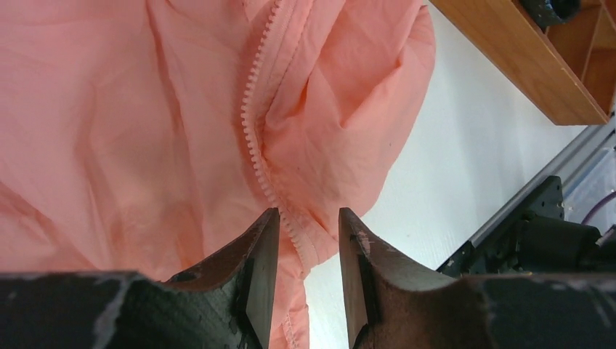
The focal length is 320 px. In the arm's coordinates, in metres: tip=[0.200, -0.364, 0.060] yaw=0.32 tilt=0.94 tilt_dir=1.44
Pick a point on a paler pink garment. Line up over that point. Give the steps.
Paler pink garment: at (197, 113)
Where the gripper would land: (287, 207)
Offset right in the picture: about -0.043 m
Offset up in the picture: about 0.049 m
Picture right, in the arm's axes = (cos(yaw), sin(yaw)) = (cos(0.32), sin(0.32)) = (0.949, 0.315)
Picture up, in the arm's axes = (-sin(yaw), cos(yaw)) = (-0.315, 0.949)
Move = offset right * picture right + offset up * picture up = -0.043 * (0.949, 0.315) + 0.049 * (-0.315, 0.949) = (-0.056, 0.033) m
New position = tip + move = (0.200, -0.364) + (-0.056, 0.033) = (0.144, -0.331) m
Distance to move = sqrt((-0.056)^2 + 0.033^2) = 0.065 m
Lined up before the move (within 0.02 m)? 0.065 >= 0.02, so no
